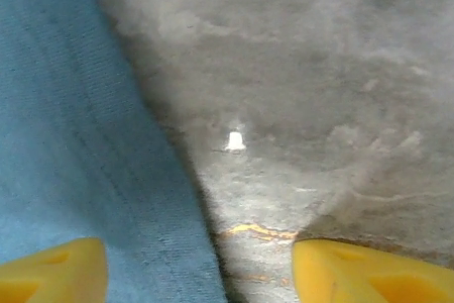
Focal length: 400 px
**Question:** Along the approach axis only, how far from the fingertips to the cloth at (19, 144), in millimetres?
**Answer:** Roughly 6 mm

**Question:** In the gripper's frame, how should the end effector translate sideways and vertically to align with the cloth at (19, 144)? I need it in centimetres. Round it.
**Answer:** Left by 4 cm / up by 3 cm

